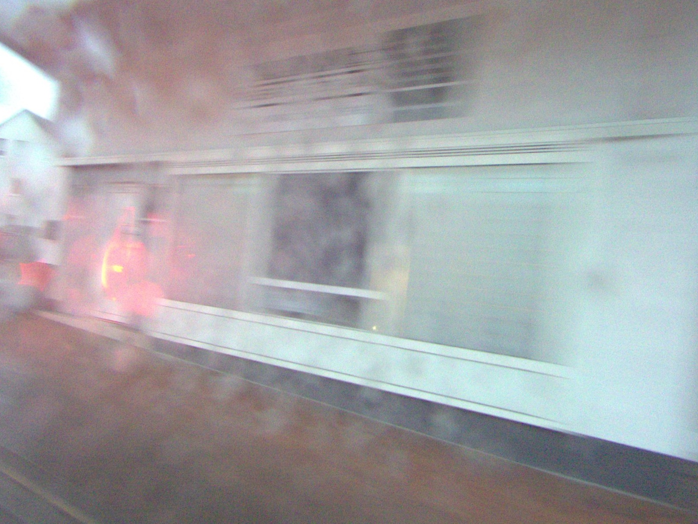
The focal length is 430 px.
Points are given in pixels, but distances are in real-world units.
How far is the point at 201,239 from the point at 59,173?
356 centimetres

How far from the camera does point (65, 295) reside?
696 centimetres

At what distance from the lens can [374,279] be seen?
4.46 m

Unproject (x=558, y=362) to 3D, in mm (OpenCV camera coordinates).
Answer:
(1736, 804, 3620)

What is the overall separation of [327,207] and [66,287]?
504cm

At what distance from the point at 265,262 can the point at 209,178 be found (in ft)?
4.72

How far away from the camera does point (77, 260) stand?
6897 millimetres

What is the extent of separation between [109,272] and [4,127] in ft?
125

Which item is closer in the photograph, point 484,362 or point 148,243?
point 484,362

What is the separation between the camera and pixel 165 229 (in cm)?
584

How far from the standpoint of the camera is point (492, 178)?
4.08 m

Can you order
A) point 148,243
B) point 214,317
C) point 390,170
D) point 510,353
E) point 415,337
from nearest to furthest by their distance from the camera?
1. point 510,353
2. point 415,337
3. point 390,170
4. point 214,317
5. point 148,243

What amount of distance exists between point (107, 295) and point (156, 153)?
2291mm

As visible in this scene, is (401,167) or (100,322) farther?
(100,322)

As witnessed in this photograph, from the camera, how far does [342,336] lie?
4518 mm

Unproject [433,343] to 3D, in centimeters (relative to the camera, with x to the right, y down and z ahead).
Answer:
(80, 74, 410)

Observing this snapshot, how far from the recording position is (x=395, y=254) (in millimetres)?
4331

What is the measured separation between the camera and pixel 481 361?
386 centimetres

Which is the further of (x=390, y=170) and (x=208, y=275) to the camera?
(x=208, y=275)

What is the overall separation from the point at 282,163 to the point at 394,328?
2262 millimetres

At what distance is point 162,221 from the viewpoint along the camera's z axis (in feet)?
19.3

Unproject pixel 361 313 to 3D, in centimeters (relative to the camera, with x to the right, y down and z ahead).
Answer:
(13, 52, 450)

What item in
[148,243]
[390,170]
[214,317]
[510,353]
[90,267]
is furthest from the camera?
[90,267]
